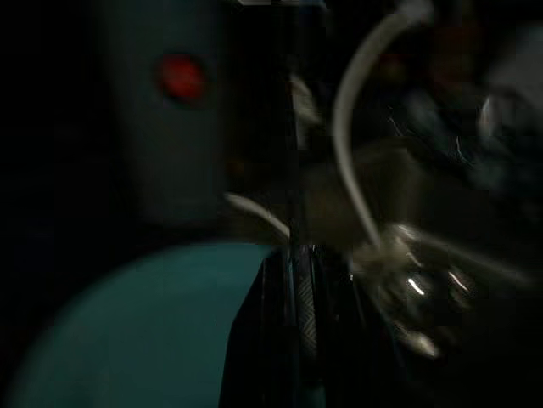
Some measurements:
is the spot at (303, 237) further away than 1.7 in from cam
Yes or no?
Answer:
Yes
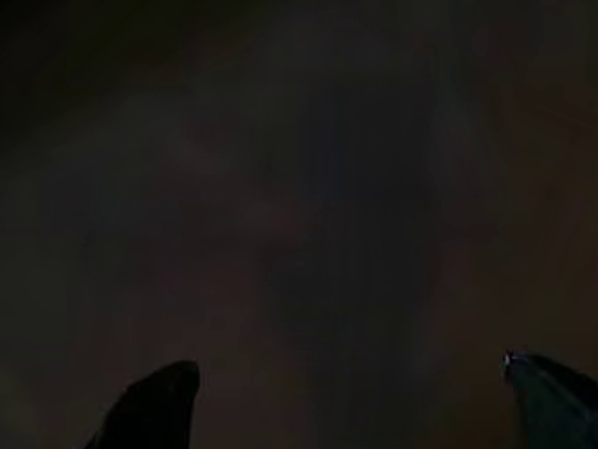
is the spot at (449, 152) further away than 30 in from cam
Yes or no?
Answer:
No
